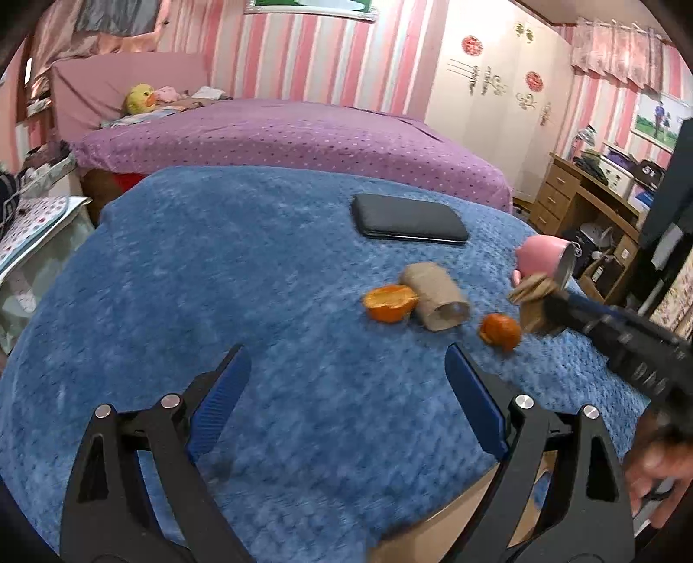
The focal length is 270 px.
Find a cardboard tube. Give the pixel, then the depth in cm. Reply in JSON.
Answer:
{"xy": [438, 297], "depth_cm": 19.9}

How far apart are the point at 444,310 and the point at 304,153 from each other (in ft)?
2.666

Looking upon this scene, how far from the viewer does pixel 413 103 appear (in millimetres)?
2208

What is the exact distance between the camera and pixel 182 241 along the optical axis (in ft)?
0.761

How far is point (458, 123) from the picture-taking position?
1930mm

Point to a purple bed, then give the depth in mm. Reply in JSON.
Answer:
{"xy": [303, 134], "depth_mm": 843}

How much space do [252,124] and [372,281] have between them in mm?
958

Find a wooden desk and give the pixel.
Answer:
(576,199)

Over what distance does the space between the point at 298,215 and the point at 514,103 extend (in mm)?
2672

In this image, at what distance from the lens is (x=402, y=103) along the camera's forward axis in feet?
7.643

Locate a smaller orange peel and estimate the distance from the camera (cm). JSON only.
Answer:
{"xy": [500, 331], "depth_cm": 19.8}

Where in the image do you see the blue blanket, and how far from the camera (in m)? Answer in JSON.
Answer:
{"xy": [217, 282], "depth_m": 0.205}

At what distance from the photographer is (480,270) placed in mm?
291

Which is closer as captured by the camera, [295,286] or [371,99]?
[295,286]

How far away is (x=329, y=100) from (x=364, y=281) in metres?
2.735

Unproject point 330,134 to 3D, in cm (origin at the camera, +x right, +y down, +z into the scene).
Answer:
(-5.6, -51.3, 87.3)

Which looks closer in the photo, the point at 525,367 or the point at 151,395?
the point at 151,395

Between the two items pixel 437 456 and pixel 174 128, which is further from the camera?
pixel 174 128

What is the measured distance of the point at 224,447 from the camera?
0.113 metres

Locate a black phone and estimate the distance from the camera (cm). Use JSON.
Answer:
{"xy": [409, 223], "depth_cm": 31.6}

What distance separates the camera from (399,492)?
10.9 cm

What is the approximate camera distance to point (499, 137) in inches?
77.88

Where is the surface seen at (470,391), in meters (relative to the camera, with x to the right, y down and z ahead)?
(0.044, 0.041, 0.082)
